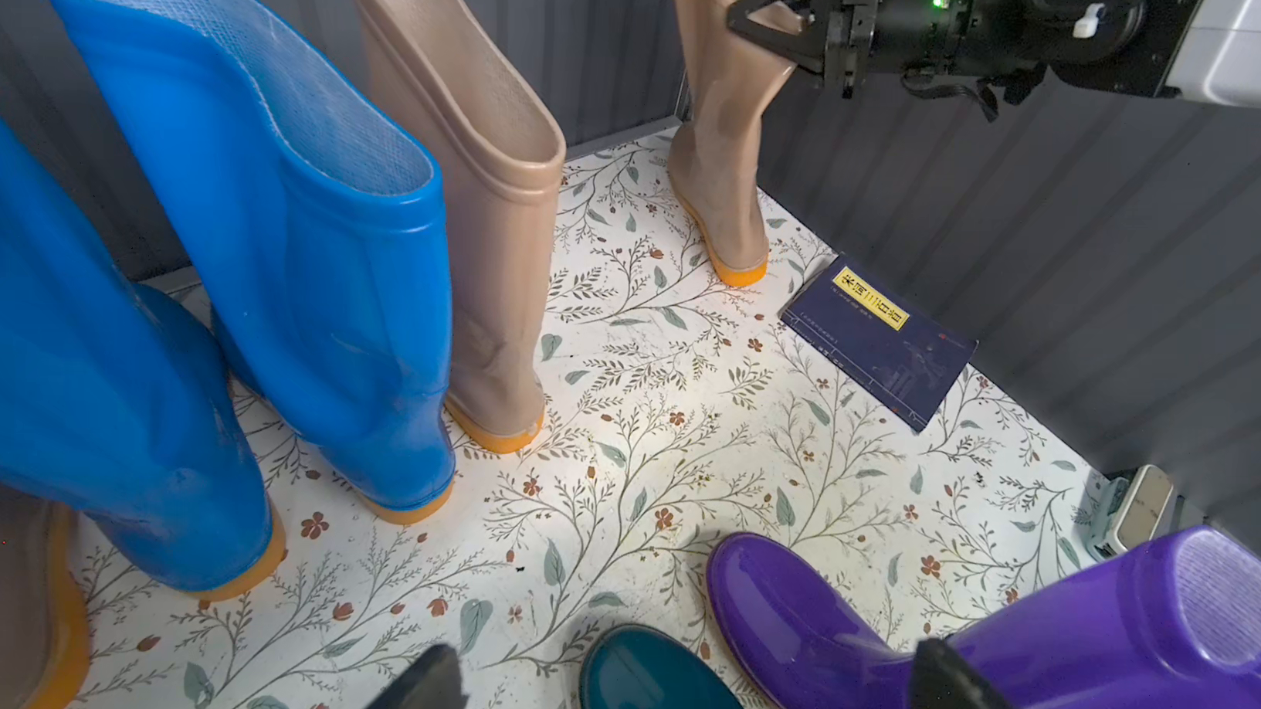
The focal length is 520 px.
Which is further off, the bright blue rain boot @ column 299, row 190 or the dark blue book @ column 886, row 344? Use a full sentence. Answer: Of the bright blue rain boot @ column 299, row 190 and the dark blue book @ column 886, row 344, the one farther from the camera is the dark blue book.
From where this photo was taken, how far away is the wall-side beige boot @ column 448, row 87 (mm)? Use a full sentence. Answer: The depth of the wall-side beige boot @ column 448, row 87 is 213 mm.
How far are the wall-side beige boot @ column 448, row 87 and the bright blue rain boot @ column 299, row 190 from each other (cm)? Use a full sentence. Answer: Measured in 3D, the distance from the wall-side beige boot @ column 448, row 87 to the bright blue rain boot @ column 299, row 190 is 7.4 cm.
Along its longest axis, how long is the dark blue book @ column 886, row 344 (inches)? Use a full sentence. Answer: Based on the photo, the length of the dark blue book @ column 886, row 344 is estimated at 7.3 in.
